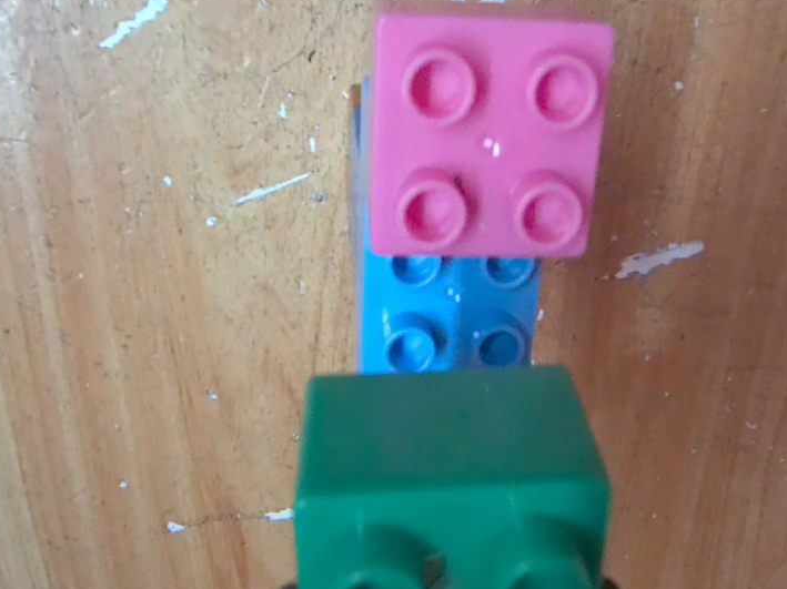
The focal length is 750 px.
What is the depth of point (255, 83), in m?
0.191
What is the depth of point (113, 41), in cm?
18.2
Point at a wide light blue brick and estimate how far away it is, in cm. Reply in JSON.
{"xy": [445, 322], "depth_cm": 13.1}
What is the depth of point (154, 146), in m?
0.193
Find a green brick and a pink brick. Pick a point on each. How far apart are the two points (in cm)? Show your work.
Green brick: pixel (451, 505), depth ~ 7.2 cm
Pink brick: pixel (490, 133), depth ~ 10.1 cm
Difference in the image plane ~ 3.6 cm
Depth difference = 10.1 - 7.2 = 2.9 cm
Total distance = sqrt(difference in the image plane**2 + depth difference**2) = sqrt(3.6**2 + 2.9**2) = 4.6 cm
